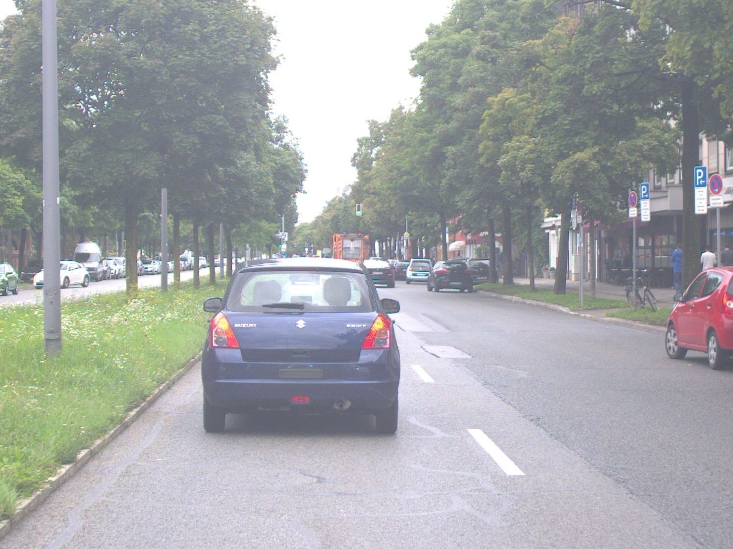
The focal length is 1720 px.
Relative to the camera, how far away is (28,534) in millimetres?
9166

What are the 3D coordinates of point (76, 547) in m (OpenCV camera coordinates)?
(-1.51, 1.41, 8.92)

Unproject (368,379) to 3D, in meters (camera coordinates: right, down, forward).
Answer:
(0.01, 0.83, 13.70)

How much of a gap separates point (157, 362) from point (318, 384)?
5650 mm

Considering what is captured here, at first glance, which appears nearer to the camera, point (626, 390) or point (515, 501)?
point (515, 501)

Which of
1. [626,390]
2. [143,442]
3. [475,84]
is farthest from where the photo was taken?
[475,84]

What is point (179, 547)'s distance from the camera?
8.88m

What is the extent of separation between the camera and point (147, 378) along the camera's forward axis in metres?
16.7

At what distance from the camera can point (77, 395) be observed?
14396 millimetres

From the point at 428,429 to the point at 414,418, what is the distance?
962mm

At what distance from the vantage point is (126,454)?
12.9m

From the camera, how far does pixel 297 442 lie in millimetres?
14009

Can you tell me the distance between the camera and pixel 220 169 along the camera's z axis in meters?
42.9

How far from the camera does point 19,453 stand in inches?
413

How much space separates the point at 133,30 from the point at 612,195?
17255mm

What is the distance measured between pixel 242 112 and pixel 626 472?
88.8 ft

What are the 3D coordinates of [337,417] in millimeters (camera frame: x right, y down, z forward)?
(-245, 1198, 14431)

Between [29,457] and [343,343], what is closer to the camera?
[29,457]

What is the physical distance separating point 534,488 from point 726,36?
532 inches

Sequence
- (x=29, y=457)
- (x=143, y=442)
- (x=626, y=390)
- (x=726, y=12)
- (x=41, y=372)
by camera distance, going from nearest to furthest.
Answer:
1. (x=29, y=457)
2. (x=143, y=442)
3. (x=41, y=372)
4. (x=626, y=390)
5. (x=726, y=12)

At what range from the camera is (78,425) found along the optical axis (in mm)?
12319

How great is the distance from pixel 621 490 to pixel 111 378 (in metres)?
6.45

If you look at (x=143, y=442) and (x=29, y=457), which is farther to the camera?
(x=143, y=442)
